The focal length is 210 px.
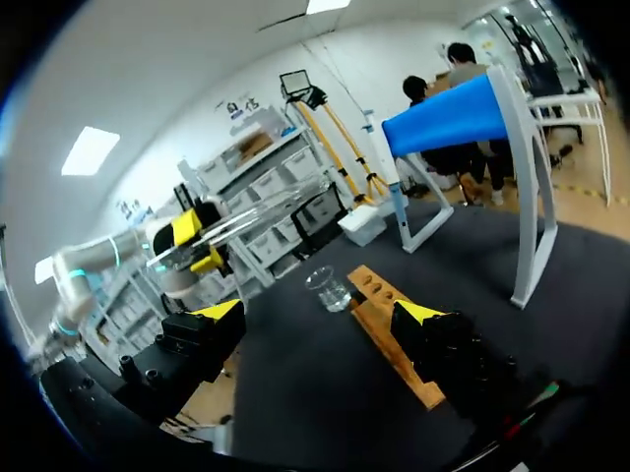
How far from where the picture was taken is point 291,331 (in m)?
0.43

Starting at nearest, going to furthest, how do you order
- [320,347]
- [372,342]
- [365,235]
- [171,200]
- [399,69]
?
[372,342], [320,347], [365,235], [171,200], [399,69]

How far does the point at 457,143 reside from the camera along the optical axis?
203 mm

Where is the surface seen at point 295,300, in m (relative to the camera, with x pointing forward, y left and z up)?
(0.549, 0.064, -0.195)

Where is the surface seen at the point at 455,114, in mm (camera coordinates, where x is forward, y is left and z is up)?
(179, -162, 137)

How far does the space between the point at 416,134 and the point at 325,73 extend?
2597 millimetres

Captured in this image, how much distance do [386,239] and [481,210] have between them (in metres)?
0.27

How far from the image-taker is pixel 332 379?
0.26 m

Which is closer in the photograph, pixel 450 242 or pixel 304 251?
pixel 450 242

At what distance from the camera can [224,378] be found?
4.720 ft

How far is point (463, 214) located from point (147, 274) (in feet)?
8.67

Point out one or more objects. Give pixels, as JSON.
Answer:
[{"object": "test tube", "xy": [258, 215]}]

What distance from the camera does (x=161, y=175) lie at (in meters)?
1.95

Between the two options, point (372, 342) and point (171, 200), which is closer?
point (372, 342)

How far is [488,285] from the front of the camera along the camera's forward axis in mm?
226

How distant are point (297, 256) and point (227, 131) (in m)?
1.65

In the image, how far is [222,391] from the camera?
127.4cm

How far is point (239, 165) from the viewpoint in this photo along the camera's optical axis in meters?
1.73
